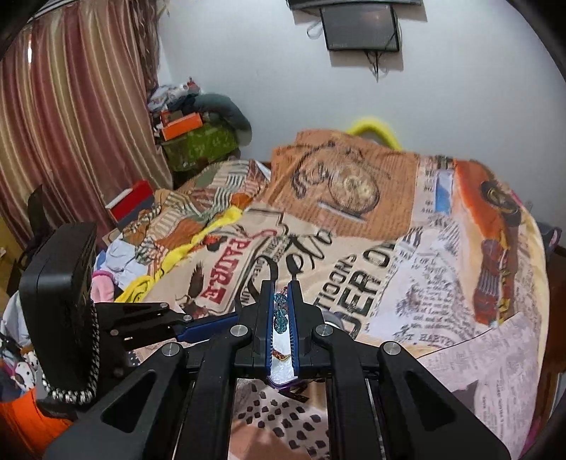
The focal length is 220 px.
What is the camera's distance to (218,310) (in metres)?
0.285

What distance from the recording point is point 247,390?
198 mm

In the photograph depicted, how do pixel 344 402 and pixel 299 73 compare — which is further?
pixel 299 73

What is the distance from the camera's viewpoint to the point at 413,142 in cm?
101.0

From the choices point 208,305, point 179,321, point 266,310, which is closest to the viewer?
point 266,310

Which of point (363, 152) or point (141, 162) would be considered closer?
point (363, 152)

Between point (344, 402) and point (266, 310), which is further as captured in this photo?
point (266, 310)

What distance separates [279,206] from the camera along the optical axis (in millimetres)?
506

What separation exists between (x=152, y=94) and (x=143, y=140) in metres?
0.529

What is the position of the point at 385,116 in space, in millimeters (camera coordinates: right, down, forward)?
(629, -668, 1005)

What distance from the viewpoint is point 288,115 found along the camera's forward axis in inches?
52.24

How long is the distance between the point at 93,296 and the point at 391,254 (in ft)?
2.647

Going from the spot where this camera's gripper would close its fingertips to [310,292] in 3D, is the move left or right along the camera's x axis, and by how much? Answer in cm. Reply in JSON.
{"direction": "right", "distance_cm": 4.4}

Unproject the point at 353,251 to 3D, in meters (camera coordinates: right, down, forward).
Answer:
(0.135, 0.030, 0.361)

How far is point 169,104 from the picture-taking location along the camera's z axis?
1242 mm

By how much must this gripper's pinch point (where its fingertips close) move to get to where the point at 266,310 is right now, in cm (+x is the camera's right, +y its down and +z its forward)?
(-0.5, -0.3, -3.7)

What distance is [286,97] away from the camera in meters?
1.234

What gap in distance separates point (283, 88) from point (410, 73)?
0.806 m

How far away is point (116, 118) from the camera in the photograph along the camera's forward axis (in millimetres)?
1175

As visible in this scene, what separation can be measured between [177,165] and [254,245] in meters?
1.515

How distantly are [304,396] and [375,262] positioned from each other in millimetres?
202

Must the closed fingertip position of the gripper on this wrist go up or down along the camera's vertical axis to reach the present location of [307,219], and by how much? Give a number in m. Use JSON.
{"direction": "up", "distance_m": 0.068}

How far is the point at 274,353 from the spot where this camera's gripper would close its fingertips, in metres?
0.121

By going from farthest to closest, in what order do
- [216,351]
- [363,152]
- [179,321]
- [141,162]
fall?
[141,162] → [363,152] → [179,321] → [216,351]

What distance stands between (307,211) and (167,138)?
1258 mm

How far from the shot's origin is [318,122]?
1.257 meters

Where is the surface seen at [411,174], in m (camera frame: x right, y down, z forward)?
(0.392, -0.172, 0.526)
